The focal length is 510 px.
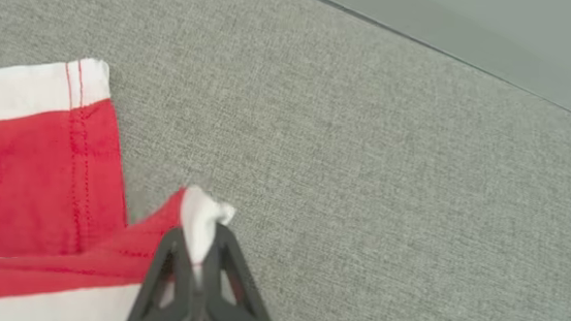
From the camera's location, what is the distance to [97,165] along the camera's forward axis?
175mm

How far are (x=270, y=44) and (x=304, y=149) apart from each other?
0.050 meters

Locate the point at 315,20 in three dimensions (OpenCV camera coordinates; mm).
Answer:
(12, -63, 241)

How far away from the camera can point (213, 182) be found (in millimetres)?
190

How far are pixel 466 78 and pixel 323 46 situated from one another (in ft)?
0.236

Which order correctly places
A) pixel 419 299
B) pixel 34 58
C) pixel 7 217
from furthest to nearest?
1. pixel 419 299
2. pixel 34 58
3. pixel 7 217

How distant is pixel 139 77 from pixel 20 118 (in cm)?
4.8

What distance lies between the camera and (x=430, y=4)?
0.565 m

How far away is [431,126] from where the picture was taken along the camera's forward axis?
0.242 m

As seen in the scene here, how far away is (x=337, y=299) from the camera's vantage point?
0.193 metres

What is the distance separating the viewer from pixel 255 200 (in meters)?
0.195

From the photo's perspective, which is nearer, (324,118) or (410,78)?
(324,118)

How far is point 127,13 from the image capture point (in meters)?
0.206

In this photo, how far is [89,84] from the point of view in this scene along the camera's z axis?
186 millimetres

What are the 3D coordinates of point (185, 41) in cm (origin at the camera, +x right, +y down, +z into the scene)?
(-4.1, -4.9, 21.1)

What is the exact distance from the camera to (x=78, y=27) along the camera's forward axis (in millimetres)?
195

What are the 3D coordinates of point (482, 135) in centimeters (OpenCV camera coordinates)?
(8.6, -1.0, 25.2)

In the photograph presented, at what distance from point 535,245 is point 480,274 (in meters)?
0.033

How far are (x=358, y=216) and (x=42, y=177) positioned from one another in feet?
0.398

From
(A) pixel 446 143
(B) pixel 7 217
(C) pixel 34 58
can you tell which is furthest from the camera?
(A) pixel 446 143

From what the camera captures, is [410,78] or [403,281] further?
[410,78]

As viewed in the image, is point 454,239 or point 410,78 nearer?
point 454,239

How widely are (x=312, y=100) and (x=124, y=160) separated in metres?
0.084
